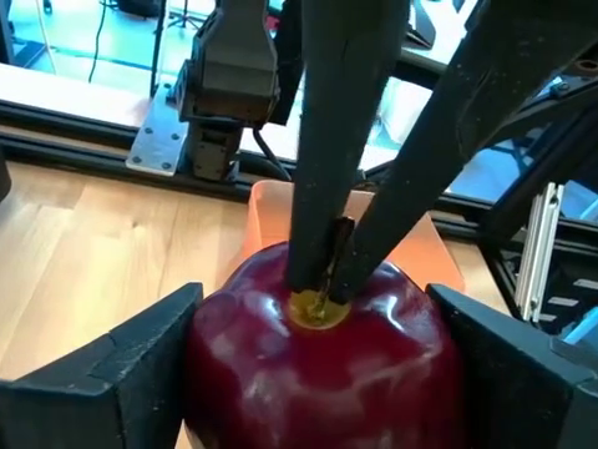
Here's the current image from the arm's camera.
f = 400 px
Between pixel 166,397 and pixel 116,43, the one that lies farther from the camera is pixel 116,43.
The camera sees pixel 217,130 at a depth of 0.39 metres.
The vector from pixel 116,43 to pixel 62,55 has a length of 0.35 metres.
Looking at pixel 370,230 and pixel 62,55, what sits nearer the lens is pixel 370,230.
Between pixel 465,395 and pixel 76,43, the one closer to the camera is pixel 465,395.
